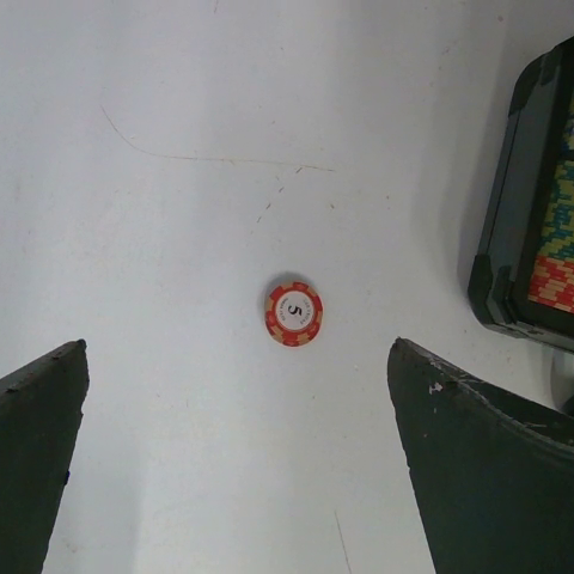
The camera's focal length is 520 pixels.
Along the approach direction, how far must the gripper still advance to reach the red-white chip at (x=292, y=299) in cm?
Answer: Roughly 13.8 cm.
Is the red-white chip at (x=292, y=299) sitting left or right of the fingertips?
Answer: Right.
